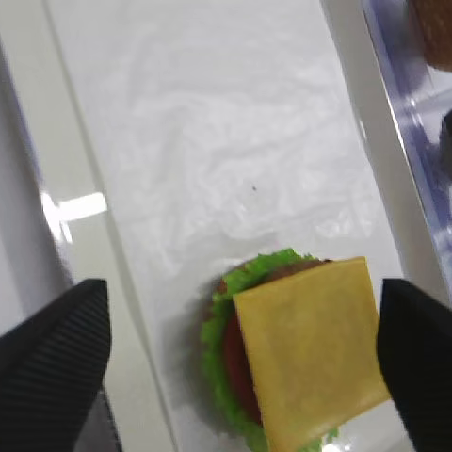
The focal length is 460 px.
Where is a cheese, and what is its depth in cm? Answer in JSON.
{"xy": [309, 322], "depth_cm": 25.2}
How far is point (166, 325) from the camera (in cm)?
26.3
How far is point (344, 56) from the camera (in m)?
0.36
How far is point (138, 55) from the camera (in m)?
0.28
